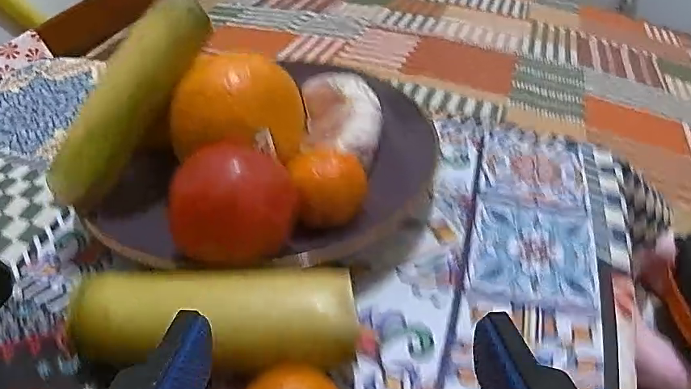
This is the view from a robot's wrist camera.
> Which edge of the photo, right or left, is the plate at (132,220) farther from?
Right
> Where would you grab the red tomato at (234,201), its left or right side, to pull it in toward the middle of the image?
Right
